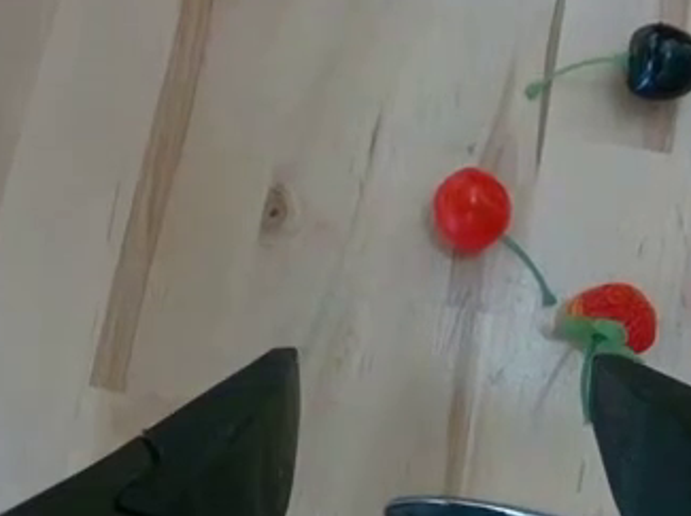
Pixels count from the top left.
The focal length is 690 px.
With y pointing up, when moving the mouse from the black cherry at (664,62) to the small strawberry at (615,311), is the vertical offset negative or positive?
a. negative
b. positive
a.
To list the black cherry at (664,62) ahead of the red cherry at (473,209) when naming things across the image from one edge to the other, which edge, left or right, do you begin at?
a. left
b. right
b.
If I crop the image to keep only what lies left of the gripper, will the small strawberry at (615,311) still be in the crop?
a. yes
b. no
b.
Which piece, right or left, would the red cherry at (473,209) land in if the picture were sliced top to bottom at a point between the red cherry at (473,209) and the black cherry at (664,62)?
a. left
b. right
a.
